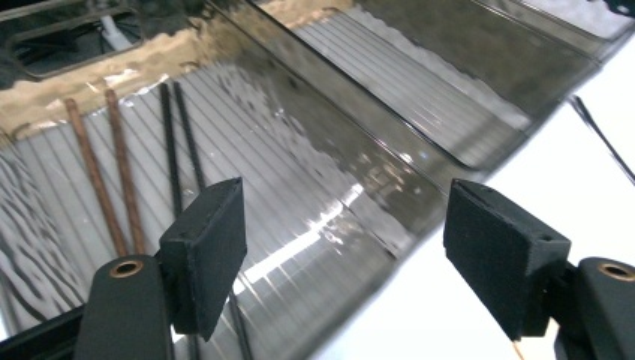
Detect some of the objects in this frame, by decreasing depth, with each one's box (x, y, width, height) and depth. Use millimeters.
- clear plastic tray: [232, 0, 367, 170], 299 mm
- brown wooden chopstick: [105, 90, 40, 164], 235 mm
- brown wooden chopstick: [64, 99, 63, 157], 227 mm
- clear plastic tray: [0, 12, 445, 346], 220 mm

